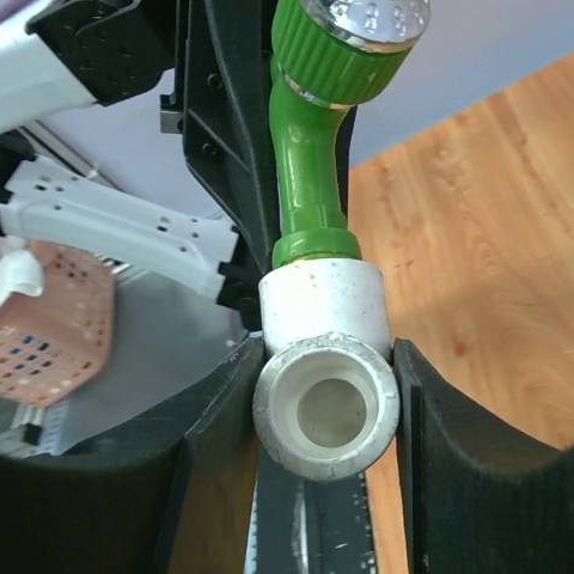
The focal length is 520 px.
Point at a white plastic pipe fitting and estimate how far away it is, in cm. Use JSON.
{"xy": [325, 395], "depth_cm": 13.0}
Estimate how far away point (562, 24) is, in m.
0.66
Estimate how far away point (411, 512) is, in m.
0.10
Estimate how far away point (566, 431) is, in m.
0.40
